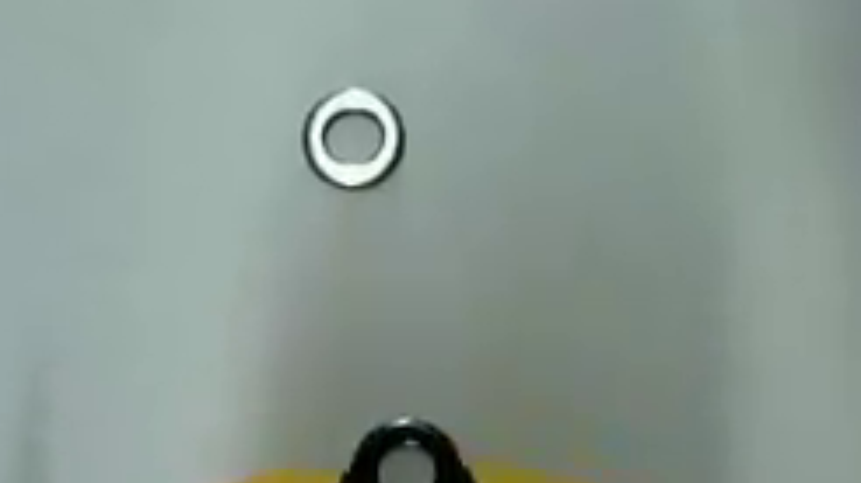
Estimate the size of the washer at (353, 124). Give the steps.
True span ≈ 2.0 cm
Edges: (353, 89), (353, 187)
Span in pixels = 187 - 89 = 98 px
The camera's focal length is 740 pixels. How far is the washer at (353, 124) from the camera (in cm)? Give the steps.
Distance = focal length · true span / span in pixels = 740 · 2.0 / 98 = 15.1 cm
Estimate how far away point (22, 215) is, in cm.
14.5
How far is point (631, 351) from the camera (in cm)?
13.5
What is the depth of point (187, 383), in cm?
13.5
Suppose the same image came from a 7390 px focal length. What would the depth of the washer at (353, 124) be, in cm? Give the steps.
Distance = focal length · true span / span in pixels = 7390 · 2.0 / 98 = 150.8 cm
